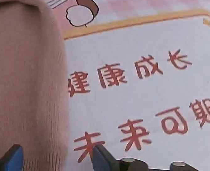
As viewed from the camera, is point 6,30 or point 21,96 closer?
point 21,96

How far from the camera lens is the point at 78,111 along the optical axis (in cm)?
19.5

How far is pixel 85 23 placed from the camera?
26.7cm

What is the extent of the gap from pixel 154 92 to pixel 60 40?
10.8cm

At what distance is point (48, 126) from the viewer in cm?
17.4

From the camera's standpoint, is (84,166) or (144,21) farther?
(144,21)

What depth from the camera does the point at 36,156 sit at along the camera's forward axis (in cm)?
15.9

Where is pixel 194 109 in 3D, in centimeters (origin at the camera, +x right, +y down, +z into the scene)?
(8.2, 2.0, 19.8)

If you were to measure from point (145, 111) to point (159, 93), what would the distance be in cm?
2.5

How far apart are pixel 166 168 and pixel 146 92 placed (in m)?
0.07

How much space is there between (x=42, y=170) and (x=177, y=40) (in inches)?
7.72

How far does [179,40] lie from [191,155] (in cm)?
13.3

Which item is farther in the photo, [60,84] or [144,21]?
[144,21]

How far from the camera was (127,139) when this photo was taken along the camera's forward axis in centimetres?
18.0

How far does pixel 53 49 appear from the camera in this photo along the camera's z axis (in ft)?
0.74

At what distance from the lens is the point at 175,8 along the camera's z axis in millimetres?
293

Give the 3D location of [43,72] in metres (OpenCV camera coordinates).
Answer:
(-0.056, -0.013, 0.210)

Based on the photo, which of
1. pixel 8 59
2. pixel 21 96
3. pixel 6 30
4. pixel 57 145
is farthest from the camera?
pixel 6 30

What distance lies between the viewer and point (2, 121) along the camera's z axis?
0.587ft

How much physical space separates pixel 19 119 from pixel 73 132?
0.150 feet

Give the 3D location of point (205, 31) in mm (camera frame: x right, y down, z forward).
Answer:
(127, -65, 265)

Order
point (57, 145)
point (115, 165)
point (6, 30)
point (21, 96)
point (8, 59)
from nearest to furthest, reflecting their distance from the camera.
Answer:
1. point (115, 165)
2. point (57, 145)
3. point (21, 96)
4. point (8, 59)
5. point (6, 30)

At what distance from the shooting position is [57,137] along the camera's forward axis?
0.549 ft
